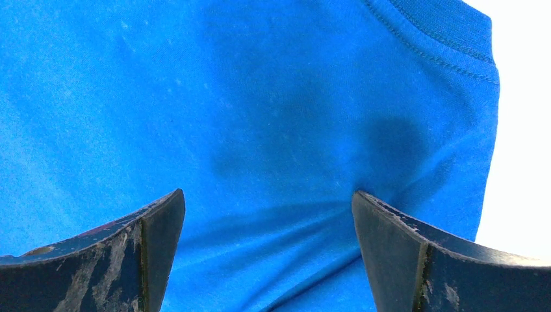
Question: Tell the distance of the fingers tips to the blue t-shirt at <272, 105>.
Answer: 1.9in

